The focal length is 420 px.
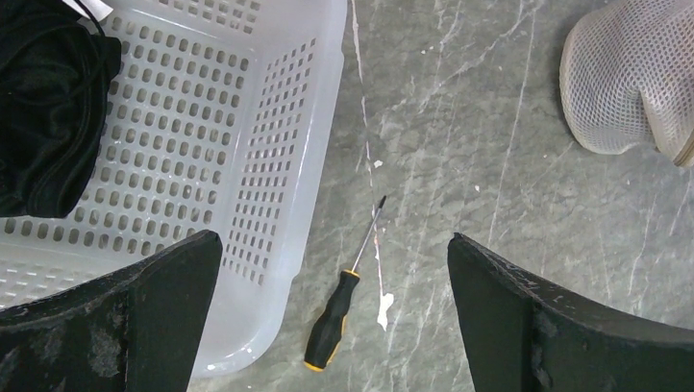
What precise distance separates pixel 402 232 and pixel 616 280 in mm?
291

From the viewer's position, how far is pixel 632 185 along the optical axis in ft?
1.635

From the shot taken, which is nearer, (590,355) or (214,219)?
(590,355)

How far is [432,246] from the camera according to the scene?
0.399 metres

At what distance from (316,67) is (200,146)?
0.124 m

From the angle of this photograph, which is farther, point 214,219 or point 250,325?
point 214,219

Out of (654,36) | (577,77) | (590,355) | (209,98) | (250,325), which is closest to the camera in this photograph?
(590,355)

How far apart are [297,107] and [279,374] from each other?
0.221 m

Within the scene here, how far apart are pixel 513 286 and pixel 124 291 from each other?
8.5 centimetres

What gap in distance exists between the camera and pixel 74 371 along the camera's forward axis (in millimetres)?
72

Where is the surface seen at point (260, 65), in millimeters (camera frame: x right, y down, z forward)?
(-70, -106, 336)

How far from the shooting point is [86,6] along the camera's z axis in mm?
269

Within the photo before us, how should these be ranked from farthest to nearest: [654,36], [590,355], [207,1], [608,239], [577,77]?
[608,239] → [577,77] → [654,36] → [207,1] → [590,355]

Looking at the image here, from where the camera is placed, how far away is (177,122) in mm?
319

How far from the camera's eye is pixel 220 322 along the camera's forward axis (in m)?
0.254

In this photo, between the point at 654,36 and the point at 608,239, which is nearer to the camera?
the point at 654,36

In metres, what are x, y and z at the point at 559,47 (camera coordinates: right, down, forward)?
(0.242, -0.169, 0.465)

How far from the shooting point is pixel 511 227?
0.432 m

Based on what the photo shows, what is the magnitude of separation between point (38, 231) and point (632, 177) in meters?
0.601

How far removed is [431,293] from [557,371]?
334 millimetres

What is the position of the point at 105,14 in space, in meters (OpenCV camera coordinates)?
(-0.161, -0.120, 0.272)

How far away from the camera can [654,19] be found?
37.2 centimetres

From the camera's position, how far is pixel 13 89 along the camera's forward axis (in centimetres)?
25.5
